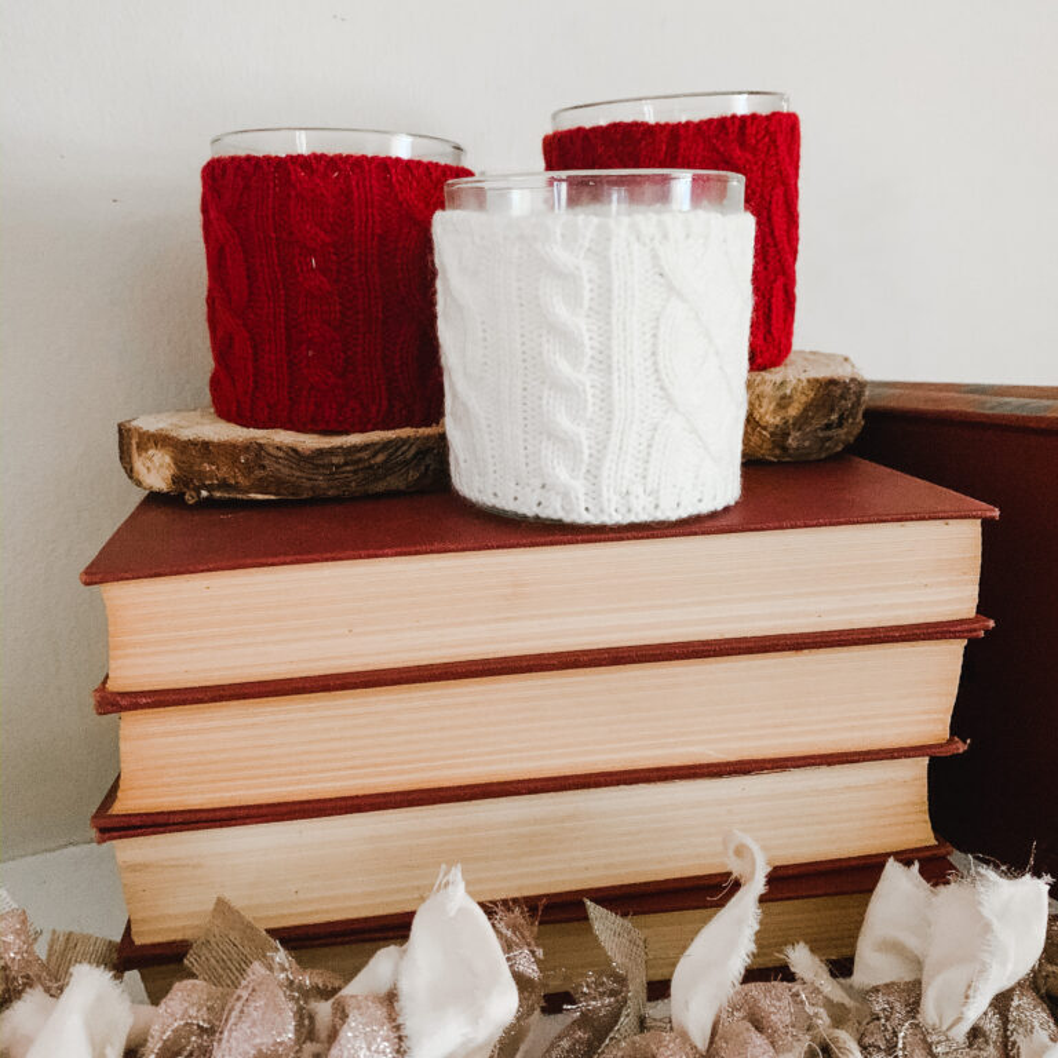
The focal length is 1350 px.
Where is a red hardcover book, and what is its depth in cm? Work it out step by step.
Pixel: (517, 582)
Edges: (110, 609), (978, 547)
Size in the image = √((978 - 110)² + (609 - 547)²) = 870 px
Physical size ≈ 23.1 cm
Distance = focal length × physical size / size in the image = 1350 × 23.1 / 870 = 35.8 cm
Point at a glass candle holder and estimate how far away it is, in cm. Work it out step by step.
Pixel: (597, 340)
Edges: (591, 172), (599, 522)
Size in the image = √((599 - 591)² + (522 - 172)²) = 350 px
Physical size ≈ 9.3 cm
Distance = focal length × physical size / size in the image = 1350 × 9.3 / 350 = 35.9 cm
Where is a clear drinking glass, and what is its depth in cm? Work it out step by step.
Pixel: (599, 192)
Edges: (445, 194), (743, 189)
Size in the image = √((743 - 445)² + (194 - 189)²) = 298 px
Physical size ≈ 7.9 cm
Distance = focal length × physical size / size in the image = 1350 × 7.9 / 298 = 35.8 cm
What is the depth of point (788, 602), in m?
0.365
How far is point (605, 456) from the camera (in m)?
0.358
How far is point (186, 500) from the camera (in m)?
0.405
